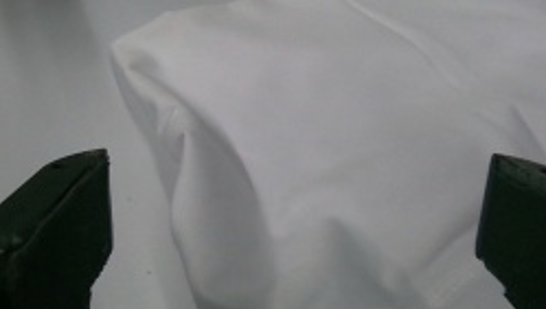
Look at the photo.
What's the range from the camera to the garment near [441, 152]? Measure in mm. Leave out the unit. 158
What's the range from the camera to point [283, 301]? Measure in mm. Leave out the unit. 115
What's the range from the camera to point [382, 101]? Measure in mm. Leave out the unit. 177
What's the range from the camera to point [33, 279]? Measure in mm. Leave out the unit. 67
